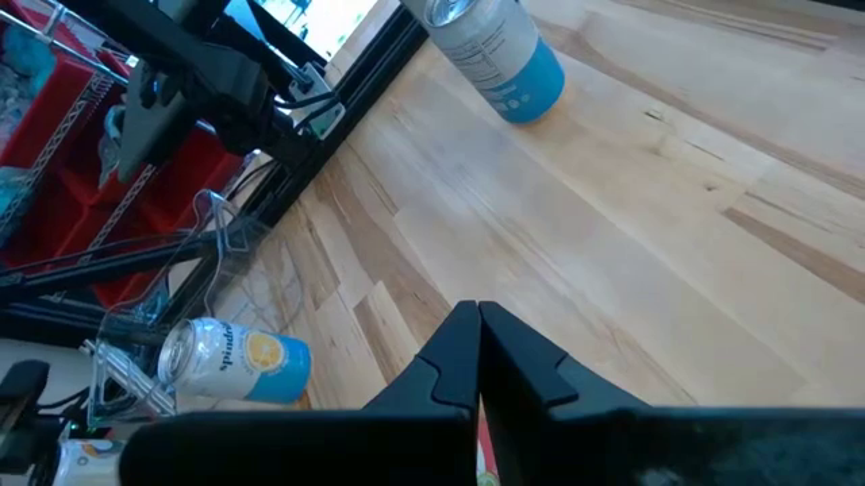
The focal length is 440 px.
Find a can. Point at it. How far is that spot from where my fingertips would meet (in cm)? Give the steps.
Where the fingertips would meet: at (484, 319), depth ≈ 10.9 cm
Can: at (226, 359), depth ≈ 36.9 cm
Forward = object depth − fingertip depth = 36.9 − 10.9 = 26.0 cm
Right of the fingertips ≈ -19.3 cm
Down from the fingertips ≈ 7.9 cm
Straight-line distance = √(forward² + right² + down²) = √(26.0² + (-19.3)² + 7.9²) = 33.3 cm
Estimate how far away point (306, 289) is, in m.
0.500
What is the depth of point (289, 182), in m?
0.574
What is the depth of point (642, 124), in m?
0.318
